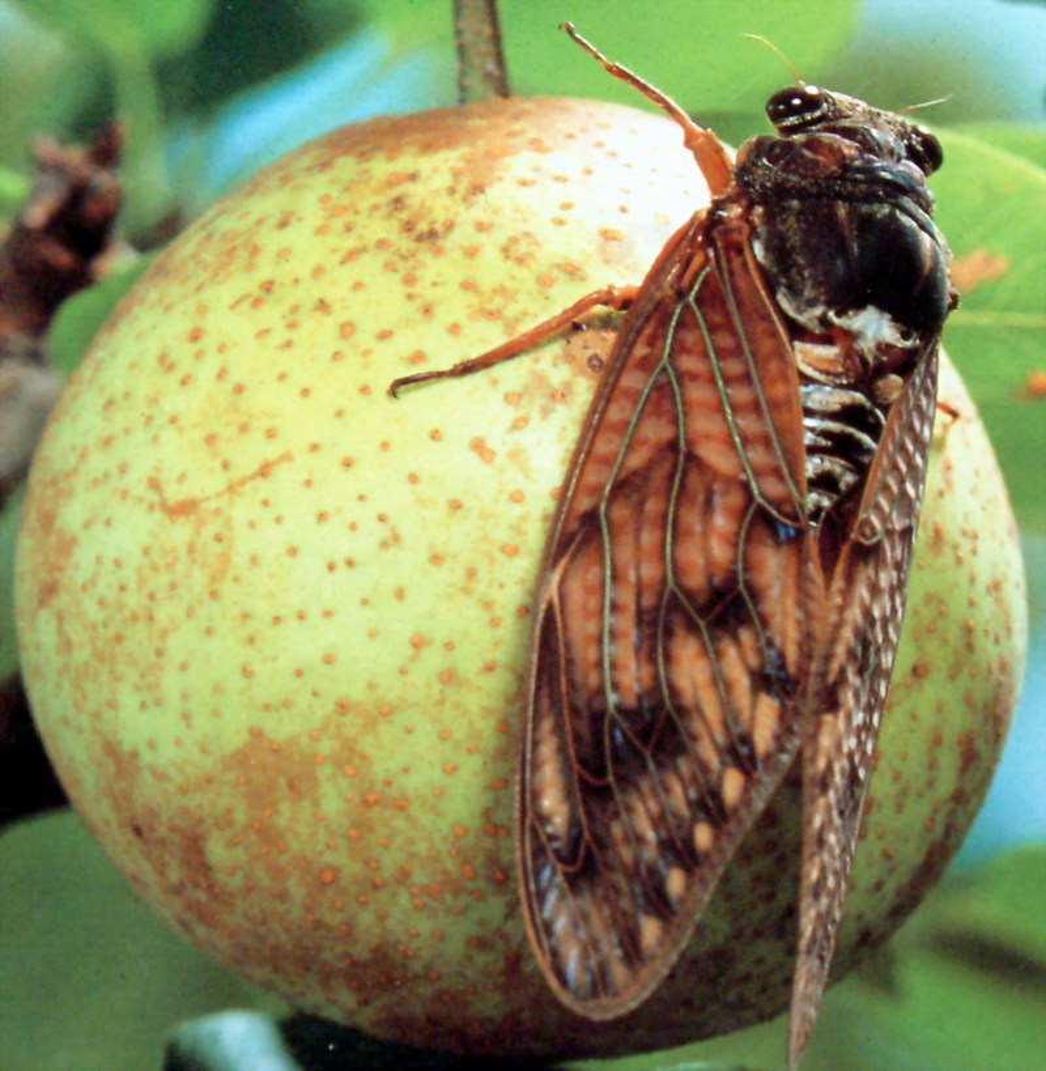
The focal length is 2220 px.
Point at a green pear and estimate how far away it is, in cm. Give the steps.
Position in the image: (409, 578)
Edge pixels: (182, 241), (739, 1025)
Size in pixels = sqrt((739 - 182)**2 + (1025 - 241)**2) = 962 px
Physical size ~ 6.8 cm
Distance = focal length * physical size / size in pixels = 2220 * 6.8 / 962 = 15.7 cm
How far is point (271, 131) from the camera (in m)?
0.22
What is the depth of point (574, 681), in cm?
14.6
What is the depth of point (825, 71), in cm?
20.3
